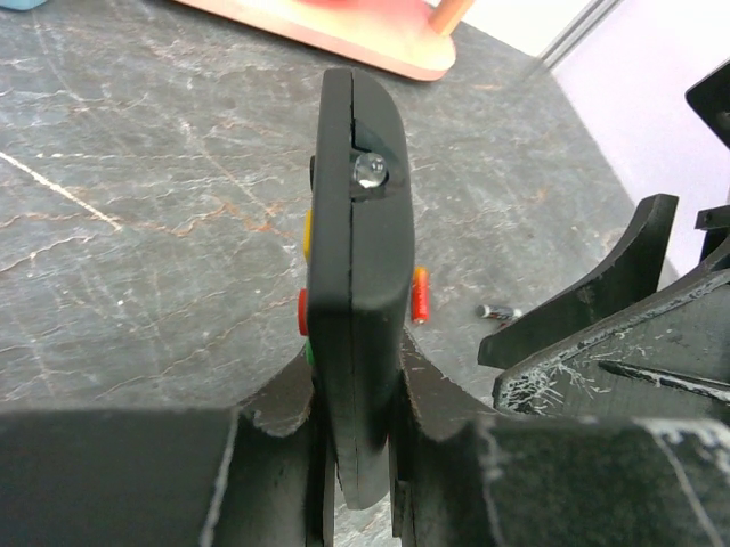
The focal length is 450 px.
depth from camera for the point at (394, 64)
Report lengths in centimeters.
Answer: 43.0 centimeters
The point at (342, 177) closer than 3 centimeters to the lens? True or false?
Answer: False
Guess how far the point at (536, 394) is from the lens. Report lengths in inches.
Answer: 5.6 inches
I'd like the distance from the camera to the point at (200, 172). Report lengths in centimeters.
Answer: 26.9 centimeters
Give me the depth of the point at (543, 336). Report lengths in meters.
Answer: 0.220 meters
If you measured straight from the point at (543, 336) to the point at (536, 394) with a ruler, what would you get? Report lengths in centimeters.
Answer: 8.4 centimeters
